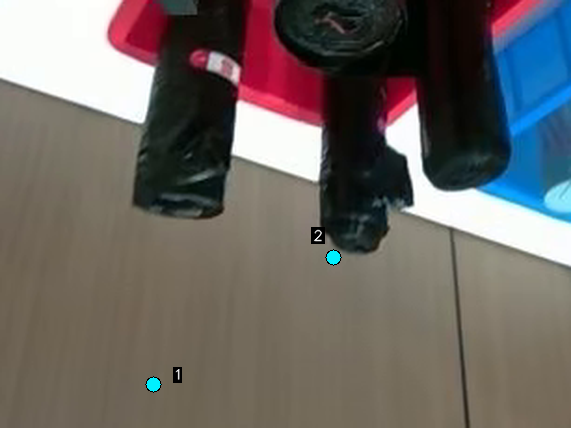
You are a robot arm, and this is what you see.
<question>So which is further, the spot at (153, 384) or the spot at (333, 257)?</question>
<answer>spot at (333, 257)</answer>
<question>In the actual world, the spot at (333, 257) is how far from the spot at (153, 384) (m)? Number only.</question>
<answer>0.201</answer>
